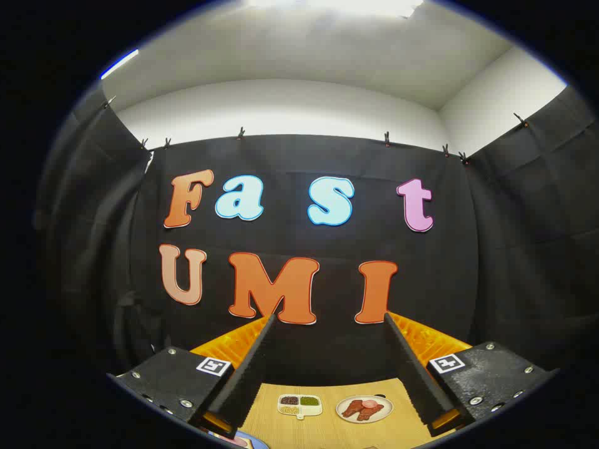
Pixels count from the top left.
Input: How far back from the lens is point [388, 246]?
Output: The depth is 27.3 in.
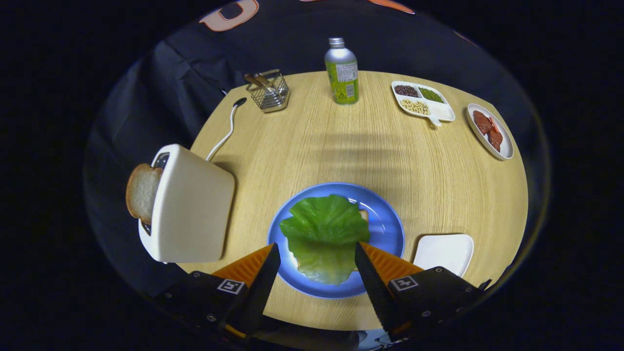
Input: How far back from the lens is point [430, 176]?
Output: The depth is 9.3 in.
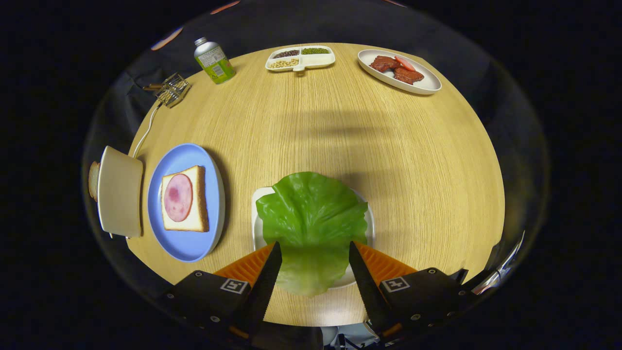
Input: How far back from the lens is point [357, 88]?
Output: The depth is 8.8 in.
